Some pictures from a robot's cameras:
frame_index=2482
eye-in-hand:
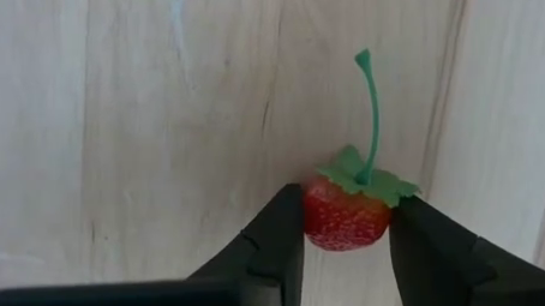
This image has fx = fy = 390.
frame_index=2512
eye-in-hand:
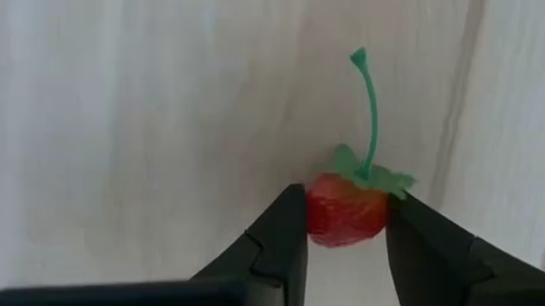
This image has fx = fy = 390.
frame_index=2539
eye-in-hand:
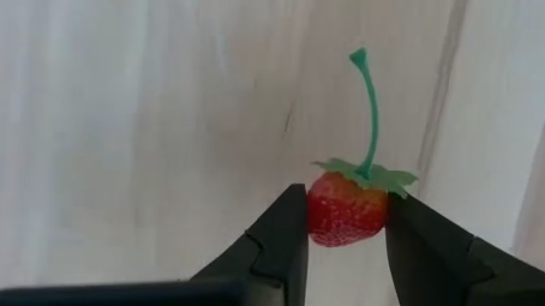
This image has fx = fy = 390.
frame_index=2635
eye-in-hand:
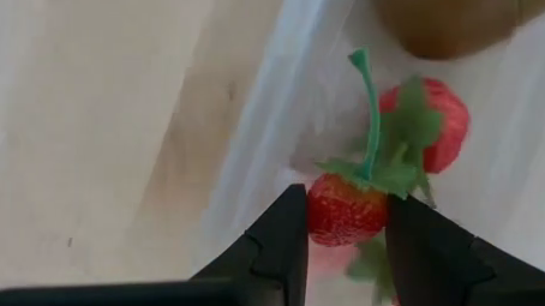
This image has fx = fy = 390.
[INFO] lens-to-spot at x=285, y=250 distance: 0.070 m
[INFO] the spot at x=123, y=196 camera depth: 0.139 m
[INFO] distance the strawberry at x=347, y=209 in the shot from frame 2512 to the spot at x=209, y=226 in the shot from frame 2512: 0.042 m
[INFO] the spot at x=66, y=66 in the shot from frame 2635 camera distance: 0.134 m
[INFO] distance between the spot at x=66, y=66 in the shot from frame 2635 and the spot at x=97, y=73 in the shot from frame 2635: 0.010 m
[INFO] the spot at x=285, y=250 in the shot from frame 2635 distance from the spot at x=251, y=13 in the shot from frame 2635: 0.093 m
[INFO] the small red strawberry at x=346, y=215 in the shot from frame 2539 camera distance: 0.096 m
